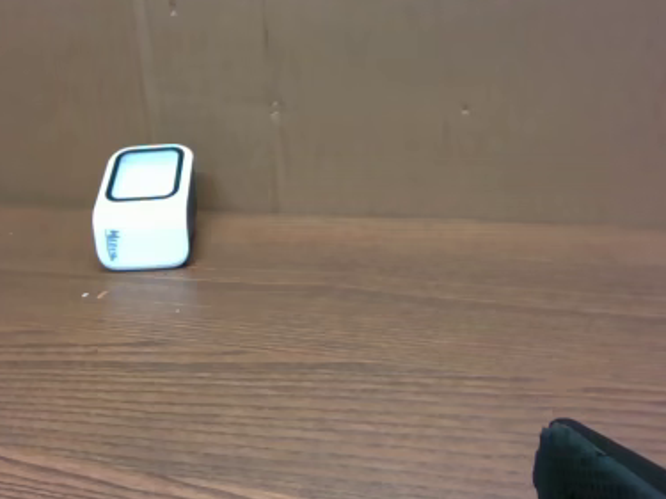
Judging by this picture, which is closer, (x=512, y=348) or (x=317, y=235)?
(x=512, y=348)

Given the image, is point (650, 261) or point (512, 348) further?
point (650, 261)

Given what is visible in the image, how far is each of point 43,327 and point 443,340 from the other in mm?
319

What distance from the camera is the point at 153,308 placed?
481mm

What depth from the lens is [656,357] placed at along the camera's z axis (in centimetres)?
42.0

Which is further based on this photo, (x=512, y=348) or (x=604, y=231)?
(x=604, y=231)

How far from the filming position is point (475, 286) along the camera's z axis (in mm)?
507

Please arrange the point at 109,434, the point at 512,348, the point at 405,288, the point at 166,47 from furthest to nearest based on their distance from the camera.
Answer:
1. the point at 166,47
2. the point at 405,288
3. the point at 512,348
4. the point at 109,434

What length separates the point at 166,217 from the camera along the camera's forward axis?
515 millimetres

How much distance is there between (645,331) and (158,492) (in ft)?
1.171

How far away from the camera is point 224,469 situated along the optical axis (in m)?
0.327

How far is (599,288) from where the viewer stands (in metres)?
0.503

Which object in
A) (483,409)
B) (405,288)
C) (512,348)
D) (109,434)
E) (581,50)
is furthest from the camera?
(581,50)

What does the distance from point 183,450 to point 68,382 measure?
115 millimetres

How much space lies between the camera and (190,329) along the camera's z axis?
450 millimetres

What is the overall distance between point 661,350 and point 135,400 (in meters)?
0.362

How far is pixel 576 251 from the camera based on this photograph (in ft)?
1.845

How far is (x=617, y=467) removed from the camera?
3.15 inches

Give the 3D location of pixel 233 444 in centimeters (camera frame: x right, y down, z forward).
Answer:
(-6.0, 11.7, 34.3)

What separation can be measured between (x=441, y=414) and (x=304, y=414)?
0.085 m

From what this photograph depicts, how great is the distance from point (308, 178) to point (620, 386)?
0.362 meters

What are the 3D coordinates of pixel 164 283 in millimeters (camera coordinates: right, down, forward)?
(-156, 31, 519)

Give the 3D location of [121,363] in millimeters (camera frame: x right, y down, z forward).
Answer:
(-157, 84, 413)
